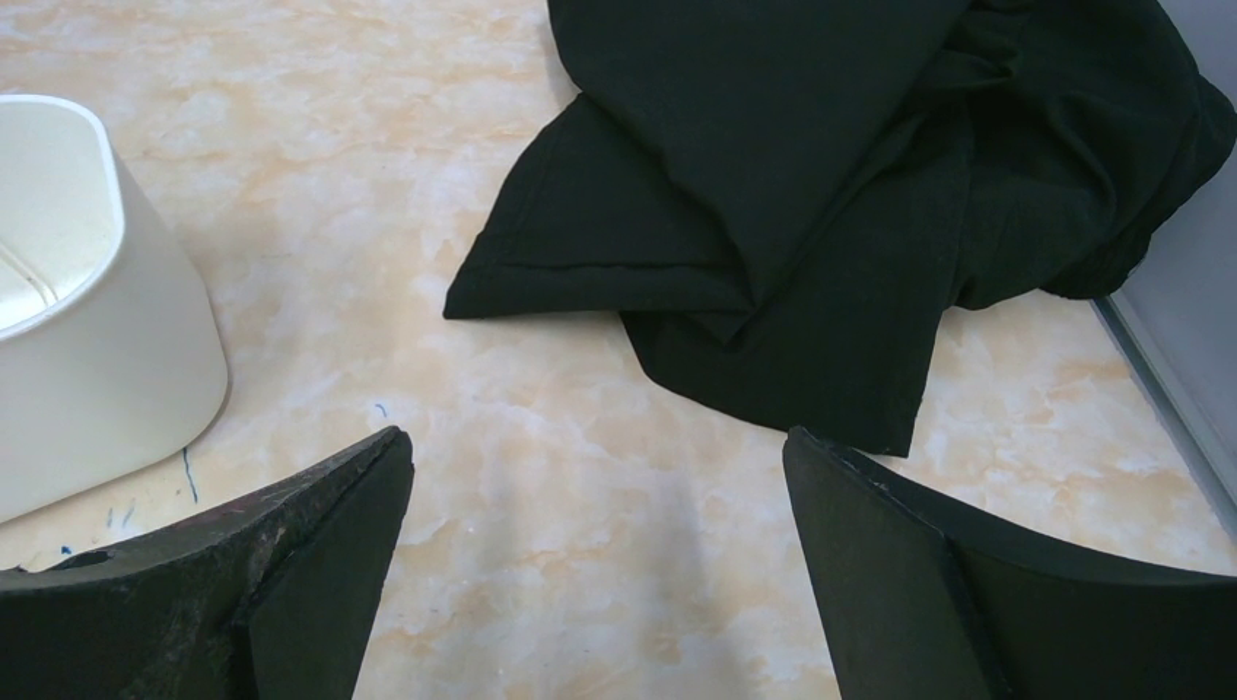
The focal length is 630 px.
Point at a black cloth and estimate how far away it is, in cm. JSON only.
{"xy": [817, 175], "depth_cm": 21.0}
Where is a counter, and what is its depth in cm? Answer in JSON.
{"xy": [584, 365], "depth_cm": 25.0}
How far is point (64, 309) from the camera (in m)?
0.15
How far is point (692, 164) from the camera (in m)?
0.23
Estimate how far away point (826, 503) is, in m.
0.12
